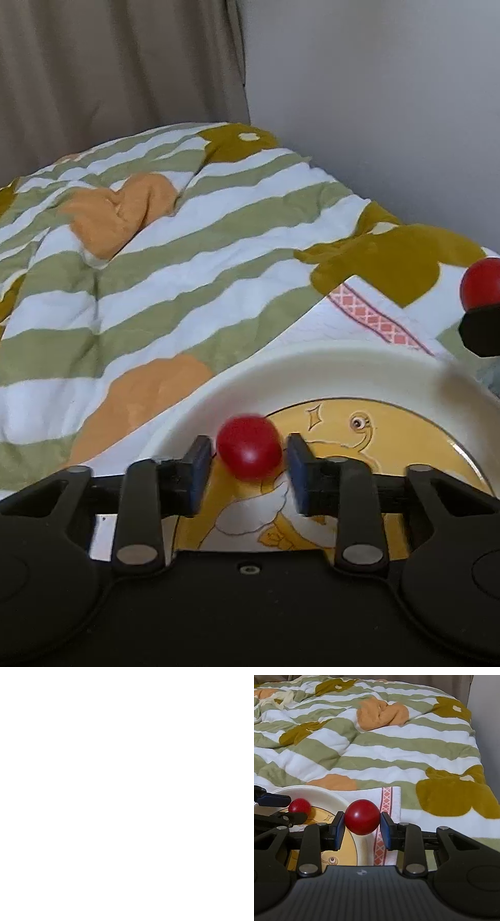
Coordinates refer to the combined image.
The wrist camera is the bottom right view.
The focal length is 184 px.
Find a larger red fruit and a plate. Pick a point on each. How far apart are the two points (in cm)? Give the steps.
Larger red fruit: at (362, 819), depth ≈ 13.2 cm
Plate: at (334, 797), depth ≈ 24.2 cm
Difference in the image plane ≈ 3.6 cm
Depth difference = 24.2 − 13.2 = 11.0 cm
Straight-line distance = √(difference in the image plane² + depth difference²) = √(3.6² + 11.0²) = 11.6 cm
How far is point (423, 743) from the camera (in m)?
0.62
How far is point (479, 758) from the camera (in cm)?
54.9
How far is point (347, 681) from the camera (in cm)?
103.3
